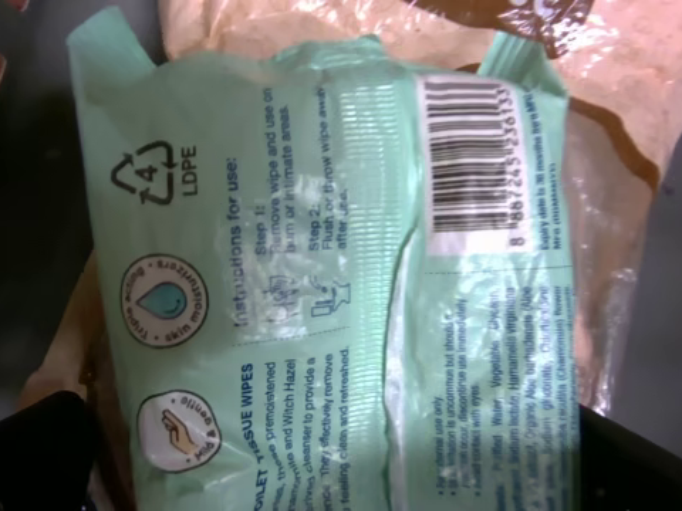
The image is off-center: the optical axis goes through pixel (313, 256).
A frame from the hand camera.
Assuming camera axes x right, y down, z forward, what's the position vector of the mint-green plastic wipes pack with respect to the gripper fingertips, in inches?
[0.1, -1.6, -1.2]
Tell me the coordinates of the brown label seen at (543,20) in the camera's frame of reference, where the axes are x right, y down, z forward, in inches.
[2.2, -2.3, 4.4]
